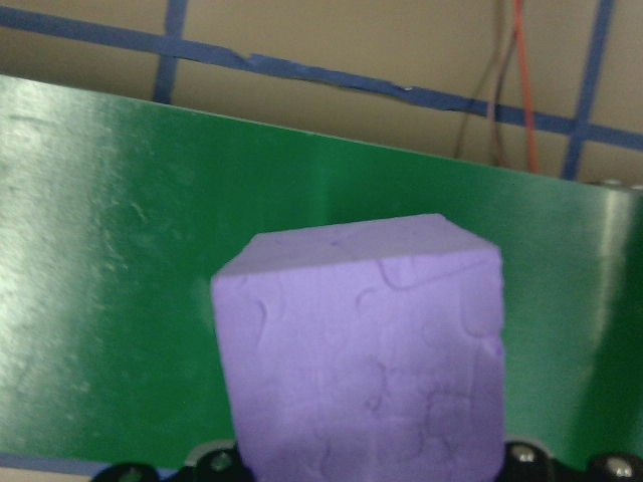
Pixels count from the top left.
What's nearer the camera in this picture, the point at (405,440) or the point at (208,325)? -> The point at (405,440).
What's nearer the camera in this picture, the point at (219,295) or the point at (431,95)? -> The point at (219,295).
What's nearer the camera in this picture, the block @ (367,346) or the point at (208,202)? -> The block @ (367,346).
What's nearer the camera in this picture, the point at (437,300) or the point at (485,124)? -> The point at (437,300).
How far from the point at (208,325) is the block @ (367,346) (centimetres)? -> 11.2 cm.
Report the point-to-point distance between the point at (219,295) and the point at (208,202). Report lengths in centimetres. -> 9.8 cm.
